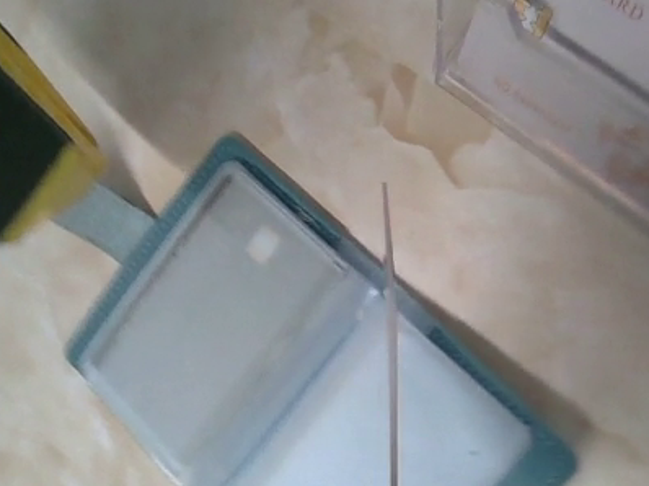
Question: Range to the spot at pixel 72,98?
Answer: 10.2 in

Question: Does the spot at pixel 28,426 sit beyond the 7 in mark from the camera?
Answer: Yes

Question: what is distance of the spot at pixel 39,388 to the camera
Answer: 10.1 in

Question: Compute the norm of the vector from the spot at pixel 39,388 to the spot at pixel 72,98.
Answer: 4.4 in

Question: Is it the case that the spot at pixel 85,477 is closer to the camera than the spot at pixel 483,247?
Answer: No

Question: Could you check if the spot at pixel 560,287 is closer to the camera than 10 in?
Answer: Yes

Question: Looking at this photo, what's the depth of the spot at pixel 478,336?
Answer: 7.6 in

